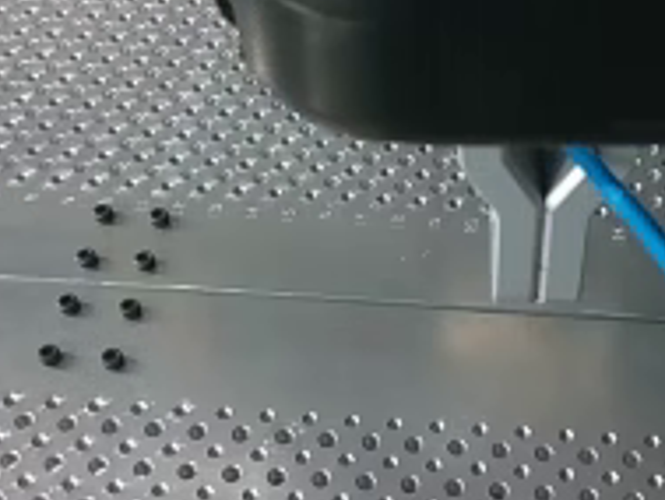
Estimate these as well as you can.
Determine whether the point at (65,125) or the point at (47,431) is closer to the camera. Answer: point at (47,431)
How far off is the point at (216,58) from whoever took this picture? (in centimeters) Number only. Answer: 67.2
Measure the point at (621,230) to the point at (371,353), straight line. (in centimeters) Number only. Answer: 15.4
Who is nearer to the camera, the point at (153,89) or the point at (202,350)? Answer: point at (202,350)
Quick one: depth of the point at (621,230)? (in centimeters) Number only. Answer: 56.3
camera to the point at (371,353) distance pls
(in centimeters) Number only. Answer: 52.5
